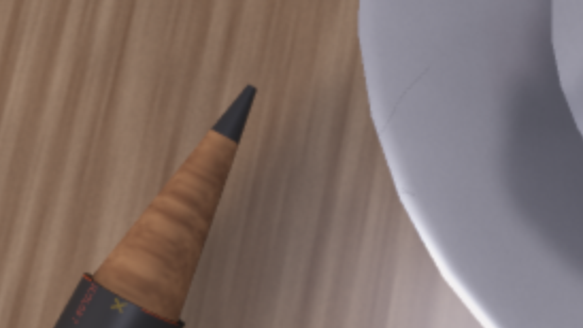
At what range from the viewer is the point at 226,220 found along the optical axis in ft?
0.584

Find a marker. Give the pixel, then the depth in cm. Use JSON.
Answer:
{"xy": [118, 326], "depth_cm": 15.8}

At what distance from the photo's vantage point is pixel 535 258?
160mm

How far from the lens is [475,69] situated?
0.549 ft

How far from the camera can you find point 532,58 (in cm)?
17.2

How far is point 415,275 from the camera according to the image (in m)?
0.175
